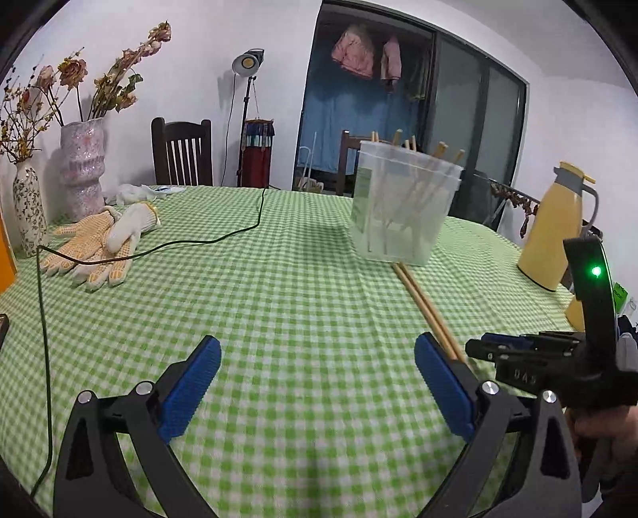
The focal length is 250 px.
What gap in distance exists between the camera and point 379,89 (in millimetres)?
2446

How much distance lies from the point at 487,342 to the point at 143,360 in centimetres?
30.1

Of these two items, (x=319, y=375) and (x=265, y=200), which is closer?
(x=319, y=375)

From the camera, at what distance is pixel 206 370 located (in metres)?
0.093

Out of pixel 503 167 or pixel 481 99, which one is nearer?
pixel 481 99

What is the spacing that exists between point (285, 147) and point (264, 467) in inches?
78.88

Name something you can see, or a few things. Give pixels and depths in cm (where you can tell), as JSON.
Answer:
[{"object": "black cable", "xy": [156, 248]}, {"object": "container", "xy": [403, 203], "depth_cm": 33.3}, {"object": "chopsticks", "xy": [429, 309], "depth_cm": 28.1}, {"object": "yellow thermos", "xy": [556, 227]}]

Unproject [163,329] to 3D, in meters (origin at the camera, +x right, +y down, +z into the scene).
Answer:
(-0.145, 0.058, 0.195)

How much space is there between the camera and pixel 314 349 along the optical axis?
210 millimetres

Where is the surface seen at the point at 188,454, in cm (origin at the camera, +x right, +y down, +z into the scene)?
(-8.2, 12.0, 10.8)

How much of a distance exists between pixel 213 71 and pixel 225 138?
1.806 ft

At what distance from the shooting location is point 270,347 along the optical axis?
0.204m

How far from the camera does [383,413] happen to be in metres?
0.158

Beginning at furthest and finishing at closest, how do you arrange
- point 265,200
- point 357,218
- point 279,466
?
1. point 265,200
2. point 357,218
3. point 279,466

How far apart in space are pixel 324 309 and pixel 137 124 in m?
0.969

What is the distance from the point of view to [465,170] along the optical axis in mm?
2007

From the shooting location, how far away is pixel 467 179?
6.750 feet

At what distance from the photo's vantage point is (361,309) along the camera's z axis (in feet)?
0.882
